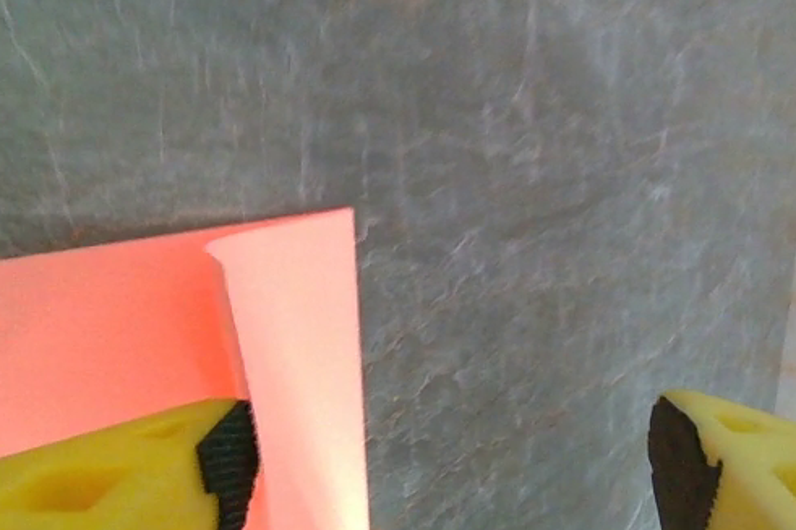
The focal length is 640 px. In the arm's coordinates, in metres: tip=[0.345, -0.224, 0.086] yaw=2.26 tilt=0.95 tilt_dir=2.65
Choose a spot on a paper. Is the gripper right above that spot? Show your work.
Paper: at (107, 316)
Where the gripper would land: (188, 324)
Gap right in the image: about -0.017 m
Gap up in the image: about 0.006 m
Image right, in the arm's axes = (cos(yaw), sin(yaw)) = (cos(2.26), sin(2.26)) = (-0.636, 0.772)
Image up, in the arm's axes = (-sin(yaw), cos(yaw)) = (-0.772, -0.636)
Move = gap right * image right + gap up * image up = -0.017 * (-0.636, 0.772) + 0.006 * (-0.772, -0.636) = (0.006, -0.017) m
New position = tip + move = (0.345, -0.224) + (0.006, -0.017) = (0.351, -0.241) m
Distance to move = sqrt(0.006^2 + (-0.017)^2) = 0.018 m
Lined up (within 0.02 m)? 0.018 < 0.02, so yes
